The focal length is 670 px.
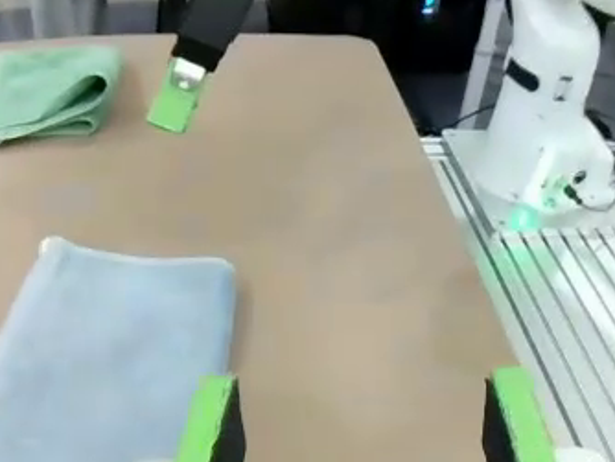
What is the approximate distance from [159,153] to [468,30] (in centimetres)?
240.1

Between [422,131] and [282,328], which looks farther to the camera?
[422,131]

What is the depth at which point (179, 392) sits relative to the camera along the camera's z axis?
0.45 meters

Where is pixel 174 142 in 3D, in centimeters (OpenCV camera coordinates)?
(-14.1, -9.2, 69.1)

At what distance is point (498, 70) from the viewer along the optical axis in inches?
77.87

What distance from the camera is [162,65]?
826 millimetres

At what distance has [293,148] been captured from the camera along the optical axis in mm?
697

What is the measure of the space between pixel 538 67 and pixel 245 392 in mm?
546

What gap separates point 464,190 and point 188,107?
0.60 m

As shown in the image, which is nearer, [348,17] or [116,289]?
[116,289]

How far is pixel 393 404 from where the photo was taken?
45.8 centimetres

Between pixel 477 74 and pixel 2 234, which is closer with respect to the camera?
pixel 2 234

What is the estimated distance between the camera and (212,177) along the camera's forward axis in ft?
2.13

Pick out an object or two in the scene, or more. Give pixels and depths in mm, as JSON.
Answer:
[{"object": "blue towel", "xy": [69, 416], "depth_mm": 427}]

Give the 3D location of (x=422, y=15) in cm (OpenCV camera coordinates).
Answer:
(47.5, -90.7, 268.5)

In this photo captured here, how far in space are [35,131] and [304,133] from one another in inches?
11.54

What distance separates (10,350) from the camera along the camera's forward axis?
0.47m

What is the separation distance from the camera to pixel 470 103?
82.41 inches
